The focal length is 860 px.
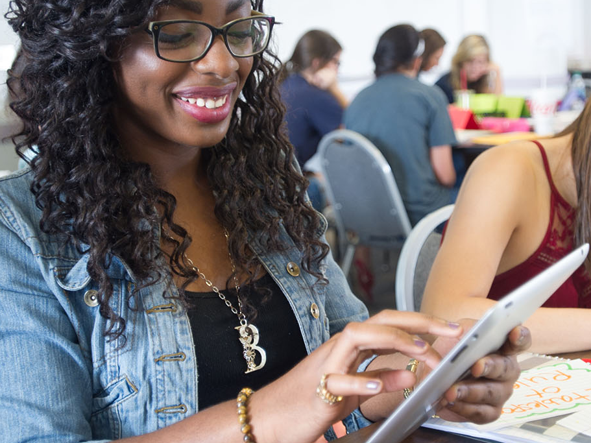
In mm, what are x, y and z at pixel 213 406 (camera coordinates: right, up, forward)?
(-83, -191, 888)

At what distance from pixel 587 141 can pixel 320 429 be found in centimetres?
88

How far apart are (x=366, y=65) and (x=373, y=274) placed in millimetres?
2597

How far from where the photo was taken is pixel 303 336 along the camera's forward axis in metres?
1.12

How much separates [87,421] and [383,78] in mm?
2893

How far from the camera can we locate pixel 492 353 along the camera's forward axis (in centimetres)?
84

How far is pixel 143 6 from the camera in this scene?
0.95 metres

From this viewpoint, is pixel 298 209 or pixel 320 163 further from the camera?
pixel 320 163

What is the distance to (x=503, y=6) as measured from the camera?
710cm

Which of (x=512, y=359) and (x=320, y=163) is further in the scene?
(x=320, y=163)

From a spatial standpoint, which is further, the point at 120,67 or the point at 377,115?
the point at 377,115

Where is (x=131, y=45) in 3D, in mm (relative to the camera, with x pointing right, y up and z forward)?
(-182, 197, 982)

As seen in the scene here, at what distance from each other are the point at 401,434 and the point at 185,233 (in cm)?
43

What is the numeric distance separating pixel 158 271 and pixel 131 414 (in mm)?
168

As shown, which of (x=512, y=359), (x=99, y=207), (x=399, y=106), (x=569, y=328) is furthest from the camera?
(x=399, y=106)

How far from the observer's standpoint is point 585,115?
147cm

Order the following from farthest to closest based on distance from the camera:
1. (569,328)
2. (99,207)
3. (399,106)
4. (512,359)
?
(399,106)
(569,328)
(99,207)
(512,359)

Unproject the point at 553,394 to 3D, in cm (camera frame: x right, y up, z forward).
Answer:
(29, -20, 95)

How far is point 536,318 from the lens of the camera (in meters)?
1.23

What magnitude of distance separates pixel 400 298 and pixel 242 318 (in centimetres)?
47

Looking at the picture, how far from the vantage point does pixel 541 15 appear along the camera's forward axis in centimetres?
721

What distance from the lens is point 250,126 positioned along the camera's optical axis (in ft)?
4.03

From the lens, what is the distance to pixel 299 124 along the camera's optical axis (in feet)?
13.4
